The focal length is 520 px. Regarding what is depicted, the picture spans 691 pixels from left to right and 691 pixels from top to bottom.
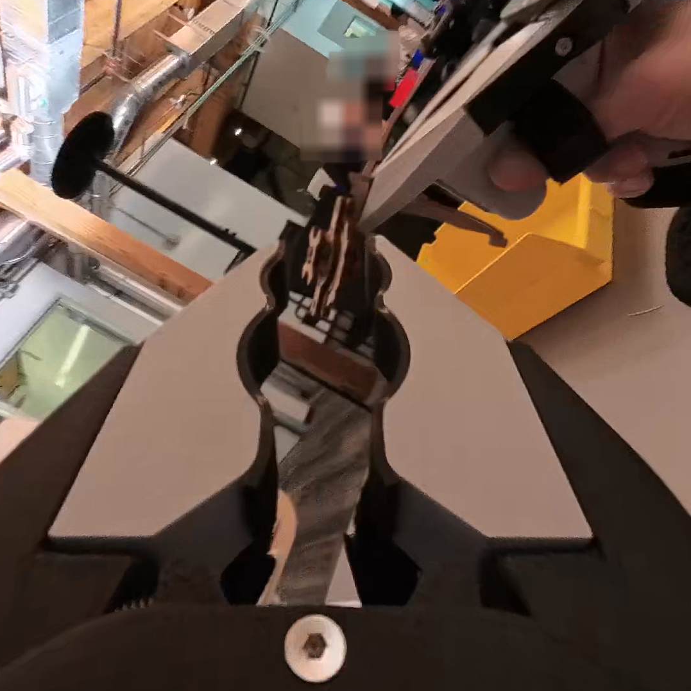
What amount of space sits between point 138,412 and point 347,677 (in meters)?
0.049

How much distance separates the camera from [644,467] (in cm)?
7.5

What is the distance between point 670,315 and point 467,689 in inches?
17.52

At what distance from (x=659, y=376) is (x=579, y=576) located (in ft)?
1.295

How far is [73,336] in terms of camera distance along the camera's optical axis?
4.556m

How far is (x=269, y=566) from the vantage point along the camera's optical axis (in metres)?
0.547

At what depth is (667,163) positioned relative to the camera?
0.214 metres

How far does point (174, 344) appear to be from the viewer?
0.095m

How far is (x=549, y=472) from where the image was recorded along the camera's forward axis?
0.244 ft

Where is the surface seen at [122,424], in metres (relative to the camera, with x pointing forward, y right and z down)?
(0.080, -0.034, 0.011)

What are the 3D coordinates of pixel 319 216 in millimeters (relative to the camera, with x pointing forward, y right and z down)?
(217, -11, -57)

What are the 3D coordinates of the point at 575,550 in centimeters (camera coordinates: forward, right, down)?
(6.7, 2.8, 2.4)

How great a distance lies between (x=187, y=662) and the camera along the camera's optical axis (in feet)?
0.173

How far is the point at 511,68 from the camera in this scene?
170mm

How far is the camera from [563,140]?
0.187 m
